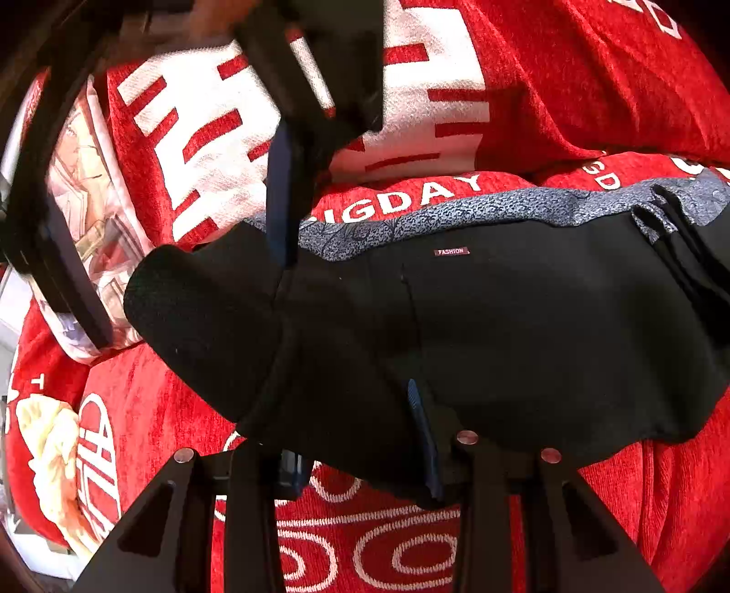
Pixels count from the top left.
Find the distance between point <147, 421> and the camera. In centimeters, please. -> 18.8 cm.
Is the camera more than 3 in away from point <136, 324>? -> Nope.
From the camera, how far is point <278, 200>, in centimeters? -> 9.2 cm.
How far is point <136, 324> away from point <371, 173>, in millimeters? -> 264 mm.
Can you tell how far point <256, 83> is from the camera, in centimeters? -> 17.9 cm.
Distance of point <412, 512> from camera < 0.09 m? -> Nope.
